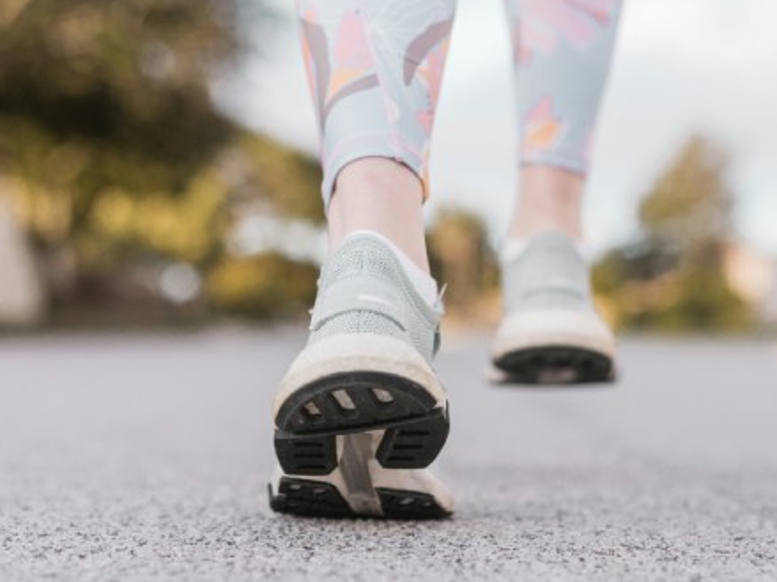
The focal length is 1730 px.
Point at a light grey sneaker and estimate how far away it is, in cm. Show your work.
Location: (361, 395)
Edges: (351, 515), (376, 236)
Apparent span = sqrt((376 - 351)^2 + (515 - 236)^2) = 280 px
Real span ≈ 14.9 cm
Depth = focal length * real span / apparent span = 1730 * 14.9 / 280 = 92.1 cm
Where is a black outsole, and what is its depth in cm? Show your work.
Location: (338, 508)
Edges: (269, 496), (450, 513)
Apparent span = sqrt((450 - 269)^2 + (513 - 496)^2) = 182 px
Real span ≈ 10.0 cm
Depth = focal length * real span / apparent span = 1730 * 10.0 / 182 = 95.1 cm
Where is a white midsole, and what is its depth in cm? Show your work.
Location: (372, 478)
Edges: (276, 464), (450, 492)
Apparent span = sqrt((450 - 276)^2 + (492 - 464)^2) = 176 px
Real span ≈ 9.6 cm
Depth = focal length * real span / apparent span = 1730 * 9.6 / 176 = 94.4 cm
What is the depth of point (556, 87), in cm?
120.4
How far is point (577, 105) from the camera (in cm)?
120.4
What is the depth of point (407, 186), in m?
0.980
